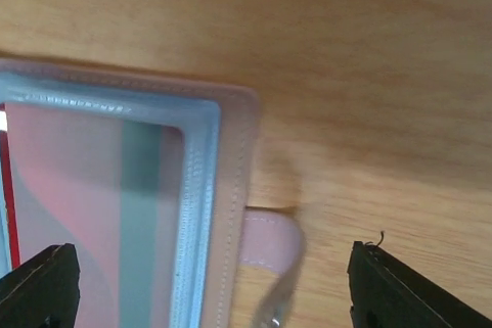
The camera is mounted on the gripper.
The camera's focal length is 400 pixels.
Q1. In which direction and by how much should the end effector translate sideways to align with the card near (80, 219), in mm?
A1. left by 41

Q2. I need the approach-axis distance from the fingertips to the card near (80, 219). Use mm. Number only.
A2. 27

